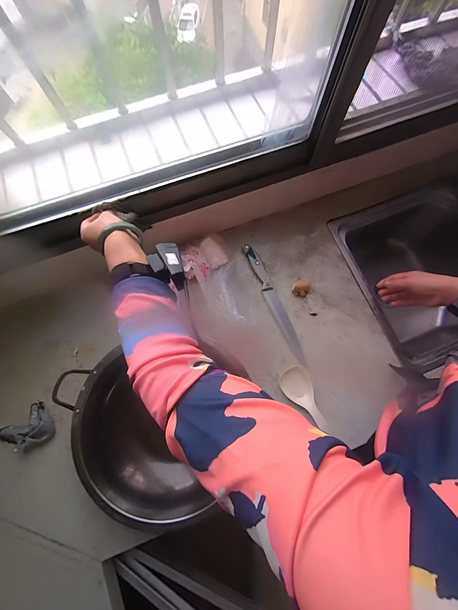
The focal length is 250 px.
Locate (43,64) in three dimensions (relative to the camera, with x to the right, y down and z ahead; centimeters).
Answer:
(-33.4, -43.3, 47.3)

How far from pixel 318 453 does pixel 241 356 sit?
0.419 meters

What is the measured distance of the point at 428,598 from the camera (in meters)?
0.098

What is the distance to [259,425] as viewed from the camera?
0.599ft

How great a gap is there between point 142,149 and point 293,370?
604 millimetres

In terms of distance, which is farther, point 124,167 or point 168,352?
point 124,167

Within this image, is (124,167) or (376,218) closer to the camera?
(124,167)

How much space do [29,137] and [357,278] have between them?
2.633ft

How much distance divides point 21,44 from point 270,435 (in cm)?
70.0

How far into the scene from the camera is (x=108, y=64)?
19.93 inches

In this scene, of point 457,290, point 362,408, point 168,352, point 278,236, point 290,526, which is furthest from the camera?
point 278,236

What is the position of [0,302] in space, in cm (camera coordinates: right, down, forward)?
(-56.6, -0.5, 63.7)

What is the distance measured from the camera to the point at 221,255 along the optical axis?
587mm

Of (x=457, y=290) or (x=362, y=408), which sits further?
(x=362, y=408)

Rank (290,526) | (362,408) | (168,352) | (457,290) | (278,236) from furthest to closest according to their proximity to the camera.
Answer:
(278,236) → (362,408) → (457,290) → (168,352) → (290,526)

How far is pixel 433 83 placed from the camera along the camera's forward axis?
1.927ft

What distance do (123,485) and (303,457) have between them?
1.429 ft

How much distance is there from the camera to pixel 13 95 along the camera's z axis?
490 millimetres

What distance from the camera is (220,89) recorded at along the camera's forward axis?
0.600m

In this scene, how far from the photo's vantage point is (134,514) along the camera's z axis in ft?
1.408

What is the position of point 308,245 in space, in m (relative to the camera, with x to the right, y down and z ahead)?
(0.207, -0.151, 0.650)

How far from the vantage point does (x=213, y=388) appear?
0.221 meters

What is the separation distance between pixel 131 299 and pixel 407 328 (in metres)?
0.887
